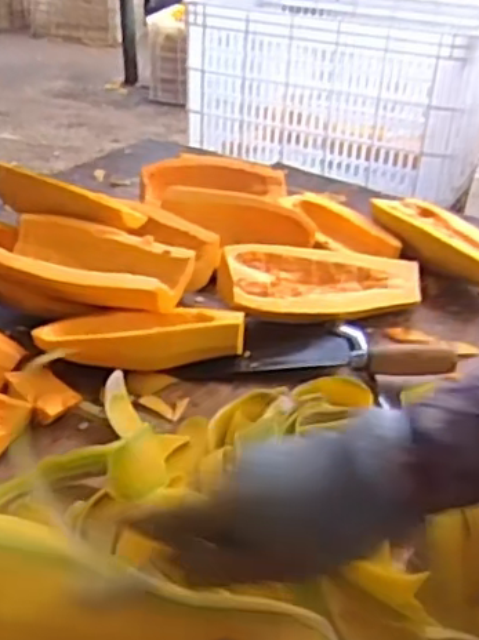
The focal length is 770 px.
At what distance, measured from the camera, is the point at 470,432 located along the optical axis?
37.1 centimetres

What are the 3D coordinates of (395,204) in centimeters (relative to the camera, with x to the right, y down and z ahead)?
(20.9, -15.4, 104.2)

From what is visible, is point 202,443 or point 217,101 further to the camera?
point 217,101

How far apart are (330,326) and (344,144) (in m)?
0.63

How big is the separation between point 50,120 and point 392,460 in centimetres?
261.9

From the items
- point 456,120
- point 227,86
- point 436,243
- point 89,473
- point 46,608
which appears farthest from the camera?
point 227,86

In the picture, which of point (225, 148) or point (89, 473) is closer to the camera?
point (89, 473)

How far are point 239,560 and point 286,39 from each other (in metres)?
1.15

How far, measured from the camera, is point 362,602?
1.680ft

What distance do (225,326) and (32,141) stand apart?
2097 millimetres

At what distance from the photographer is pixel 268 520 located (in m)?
0.40

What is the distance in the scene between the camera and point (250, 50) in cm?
139.3

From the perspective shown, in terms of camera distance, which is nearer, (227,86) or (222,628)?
(222,628)

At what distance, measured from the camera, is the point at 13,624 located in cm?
39.4

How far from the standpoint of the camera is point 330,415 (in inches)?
26.63

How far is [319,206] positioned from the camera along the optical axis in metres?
1.04

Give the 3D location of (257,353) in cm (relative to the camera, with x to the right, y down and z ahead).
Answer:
(1.8, 3.5, 79.5)

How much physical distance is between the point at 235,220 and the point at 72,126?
1.92 metres

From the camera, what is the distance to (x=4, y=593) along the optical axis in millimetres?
399

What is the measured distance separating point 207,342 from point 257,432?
15.1cm

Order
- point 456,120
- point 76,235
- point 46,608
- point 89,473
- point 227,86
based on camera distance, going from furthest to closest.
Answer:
point 227,86 → point 456,120 → point 76,235 → point 89,473 → point 46,608

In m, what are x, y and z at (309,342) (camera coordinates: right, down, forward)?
(0.077, 0.025, 0.843)

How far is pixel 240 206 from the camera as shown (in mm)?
979
